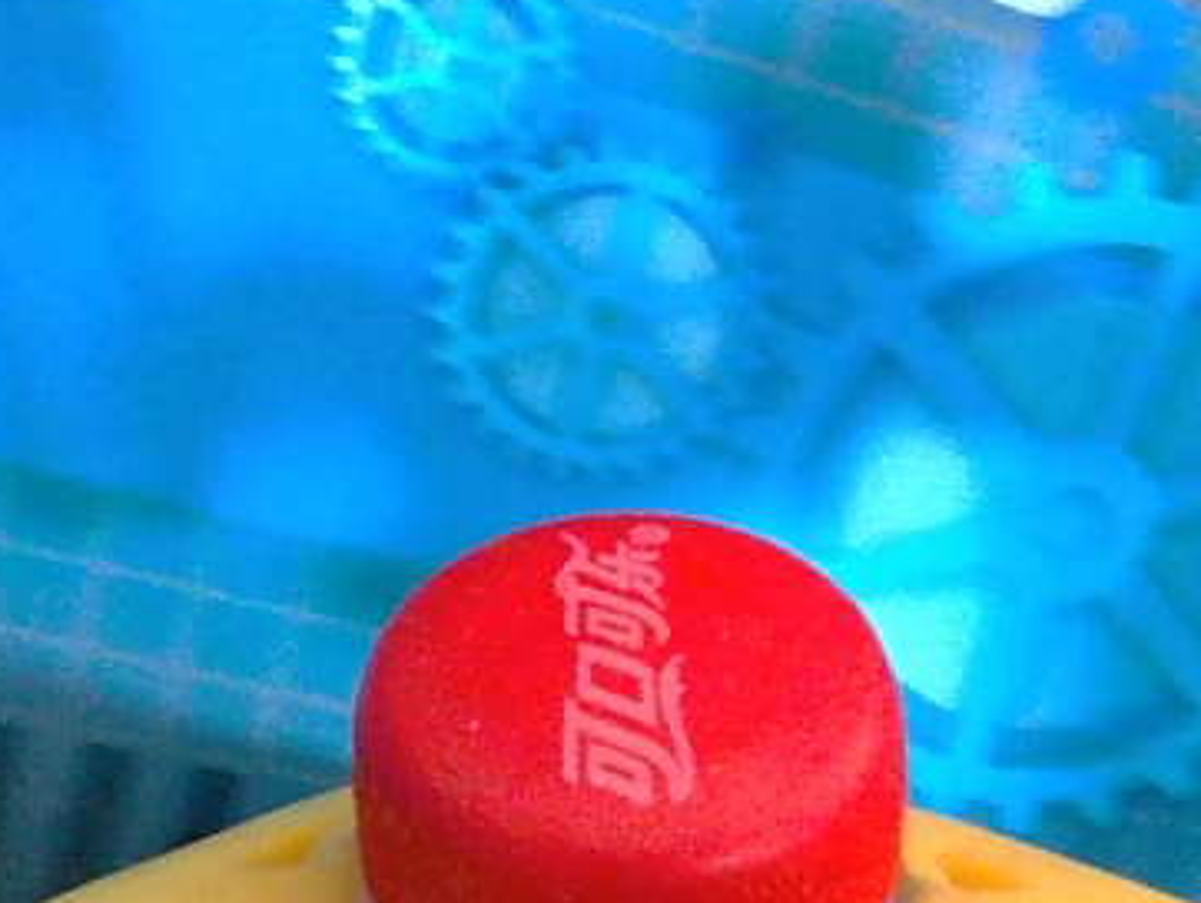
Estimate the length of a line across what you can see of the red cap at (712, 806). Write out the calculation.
True size ≈ 2.9 cm
Endpoints: (359, 806), (904, 806)
Size in pixels = 904 − 359 = 545 px
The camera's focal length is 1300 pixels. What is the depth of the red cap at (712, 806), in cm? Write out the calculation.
Distance = focal length × true size / size in pixels = 1300 × 2.9 / 545 = 6.9 cm
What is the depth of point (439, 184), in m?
0.449
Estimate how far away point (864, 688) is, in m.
0.070
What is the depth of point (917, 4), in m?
0.445
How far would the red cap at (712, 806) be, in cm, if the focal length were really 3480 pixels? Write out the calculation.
Distance = focal length × true size / size in pixels = 3480 × 2.9 / 545 = 18.5 cm
